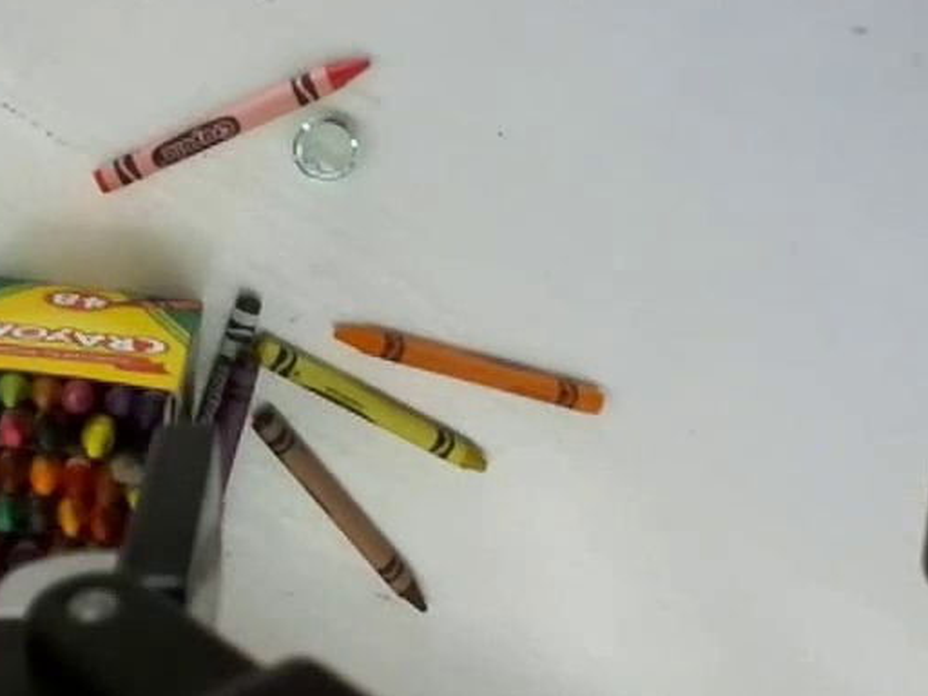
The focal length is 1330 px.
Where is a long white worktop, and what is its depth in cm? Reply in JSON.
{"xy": [796, 86], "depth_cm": 41.7}
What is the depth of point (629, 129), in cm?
41.9
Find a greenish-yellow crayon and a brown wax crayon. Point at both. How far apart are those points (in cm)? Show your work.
Greenish-yellow crayon: at (374, 403), depth ≈ 43.5 cm
Brown wax crayon: at (341, 508), depth ≈ 44.7 cm
Offset in the image plane ≈ 3.8 cm
Depth offset = 44.7 − 43.5 = 1.2 cm
Total distance = √(offset in the image plane² + depth offset²) = √(3.8² + 1.2²) = 4.0 cm
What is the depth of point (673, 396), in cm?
44.4
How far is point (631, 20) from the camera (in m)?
0.410
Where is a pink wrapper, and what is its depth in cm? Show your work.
Pixel: (232, 127)
Opposite edges: (96, 185), (368, 59)
Apparent size = √((368 − 96)² + (185 − 59)²) = 300 px
Real size ≈ 9.2 cm
Depth = focal length × real size ÷ apparent size = 1330 × 9.2 ÷ 300 = 40.8 cm
